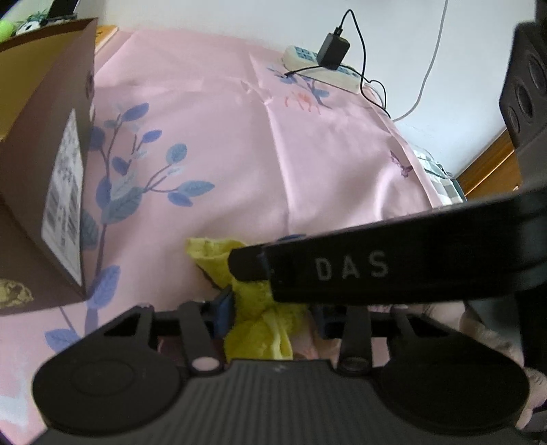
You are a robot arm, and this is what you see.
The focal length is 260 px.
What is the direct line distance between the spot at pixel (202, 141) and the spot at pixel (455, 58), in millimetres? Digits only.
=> 809
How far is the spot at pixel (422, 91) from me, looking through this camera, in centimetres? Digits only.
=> 63.4
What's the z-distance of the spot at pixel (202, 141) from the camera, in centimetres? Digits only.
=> 22.9
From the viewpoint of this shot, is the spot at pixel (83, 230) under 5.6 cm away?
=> No.
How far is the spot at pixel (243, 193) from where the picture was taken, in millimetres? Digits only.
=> 212
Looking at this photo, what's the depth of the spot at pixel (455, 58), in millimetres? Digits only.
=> 517
